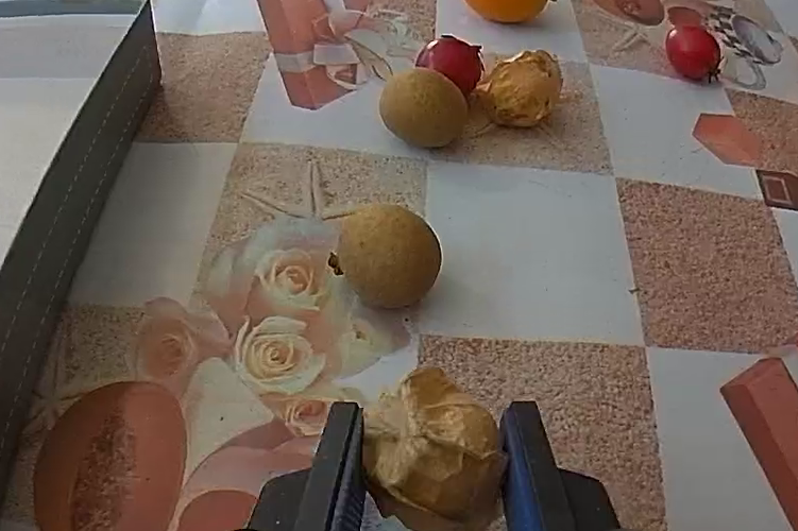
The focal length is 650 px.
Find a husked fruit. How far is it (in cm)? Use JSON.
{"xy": [435, 465], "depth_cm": 9.9}
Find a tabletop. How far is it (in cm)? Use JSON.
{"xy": [713, 215], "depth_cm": 21.1}
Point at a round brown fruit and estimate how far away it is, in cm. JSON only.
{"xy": [388, 255], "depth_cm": 16.3}
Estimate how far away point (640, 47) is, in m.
0.268
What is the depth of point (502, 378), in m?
0.166
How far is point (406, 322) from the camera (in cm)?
17.4
